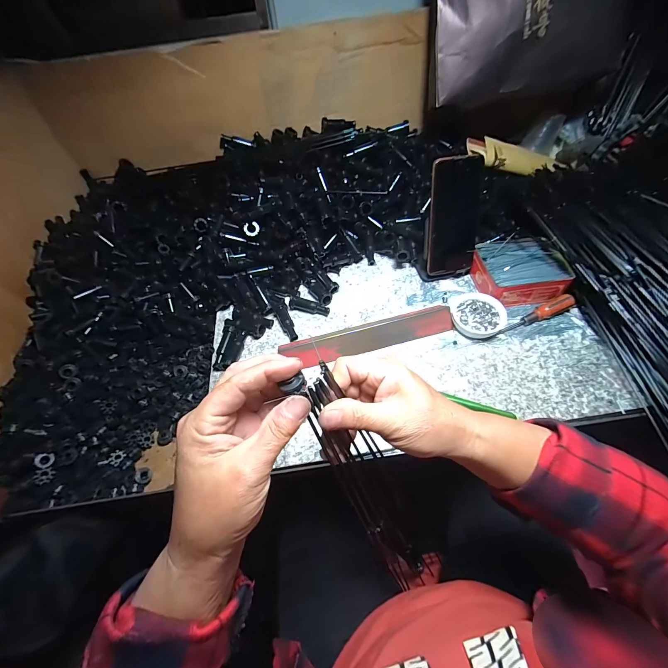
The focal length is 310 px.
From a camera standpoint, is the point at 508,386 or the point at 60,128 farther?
the point at 60,128

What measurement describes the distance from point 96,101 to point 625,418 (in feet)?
3.129

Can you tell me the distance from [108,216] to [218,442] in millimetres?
564

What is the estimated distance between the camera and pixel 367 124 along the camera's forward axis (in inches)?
24.72

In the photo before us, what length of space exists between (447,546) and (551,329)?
0.397 m

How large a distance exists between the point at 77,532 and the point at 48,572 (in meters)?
0.042

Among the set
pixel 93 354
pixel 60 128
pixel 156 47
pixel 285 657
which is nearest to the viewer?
pixel 285 657

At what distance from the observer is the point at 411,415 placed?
0.224 metres

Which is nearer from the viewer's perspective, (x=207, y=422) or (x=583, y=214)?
(x=207, y=422)

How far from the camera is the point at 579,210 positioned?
468 millimetres

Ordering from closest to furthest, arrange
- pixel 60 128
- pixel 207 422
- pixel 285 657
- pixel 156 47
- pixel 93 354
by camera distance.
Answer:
pixel 207 422
pixel 285 657
pixel 93 354
pixel 156 47
pixel 60 128

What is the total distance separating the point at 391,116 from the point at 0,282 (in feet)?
2.333

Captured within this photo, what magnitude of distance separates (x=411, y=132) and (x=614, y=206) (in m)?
0.386

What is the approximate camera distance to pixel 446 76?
1.631 ft

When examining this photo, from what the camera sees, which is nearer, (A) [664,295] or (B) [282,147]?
(A) [664,295]

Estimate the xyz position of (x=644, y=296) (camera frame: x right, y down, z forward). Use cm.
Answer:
(39.7, -4.8, 39.6)

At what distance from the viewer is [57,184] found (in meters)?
0.615

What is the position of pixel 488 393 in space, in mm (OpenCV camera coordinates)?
(205, 79, 412)

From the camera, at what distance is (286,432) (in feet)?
0.643

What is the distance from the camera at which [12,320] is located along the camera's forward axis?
0.435m

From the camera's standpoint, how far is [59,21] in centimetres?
56.0

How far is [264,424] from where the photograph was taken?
197mm

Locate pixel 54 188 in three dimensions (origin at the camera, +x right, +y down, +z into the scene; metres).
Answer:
(-0.553, -0.288, 0.613)
